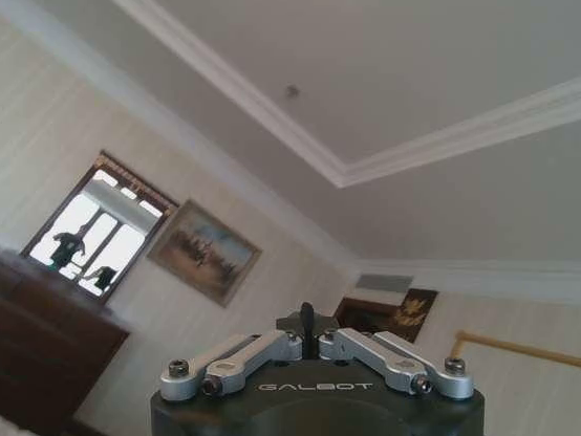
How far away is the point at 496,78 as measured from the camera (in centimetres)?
168.2

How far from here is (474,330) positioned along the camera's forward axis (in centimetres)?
252.8

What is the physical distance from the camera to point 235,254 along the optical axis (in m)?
3.61

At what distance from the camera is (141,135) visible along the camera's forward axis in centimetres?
336.6

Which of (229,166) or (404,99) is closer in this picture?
(404,99)

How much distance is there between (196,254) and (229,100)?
136.4cm

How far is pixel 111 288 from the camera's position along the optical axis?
10.321ft

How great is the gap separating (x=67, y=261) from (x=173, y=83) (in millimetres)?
1542

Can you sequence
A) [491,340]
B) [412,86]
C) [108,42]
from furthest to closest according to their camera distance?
[108,42] → [491,340] → [412,86]

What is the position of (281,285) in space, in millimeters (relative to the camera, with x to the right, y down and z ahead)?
(-82, 622, 3778)

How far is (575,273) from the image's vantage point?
2.23 meters

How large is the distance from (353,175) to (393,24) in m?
1.22

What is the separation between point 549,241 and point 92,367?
285.7 centimetres

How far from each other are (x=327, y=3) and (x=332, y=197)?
62.92 inches

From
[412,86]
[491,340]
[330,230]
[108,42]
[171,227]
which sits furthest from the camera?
[330,230]

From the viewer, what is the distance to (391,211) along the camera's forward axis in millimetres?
2878

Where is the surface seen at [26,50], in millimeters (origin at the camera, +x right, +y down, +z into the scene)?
(-1979, -1255, 3065)

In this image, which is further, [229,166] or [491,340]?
[229,166]

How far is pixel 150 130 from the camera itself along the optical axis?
11.160ft

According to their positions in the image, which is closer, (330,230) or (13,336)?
(13,336)

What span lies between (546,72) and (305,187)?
1951mm

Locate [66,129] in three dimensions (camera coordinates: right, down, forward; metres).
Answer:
(-1.720, -0.681, 3.138)

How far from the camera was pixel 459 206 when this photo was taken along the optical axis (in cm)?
238.8
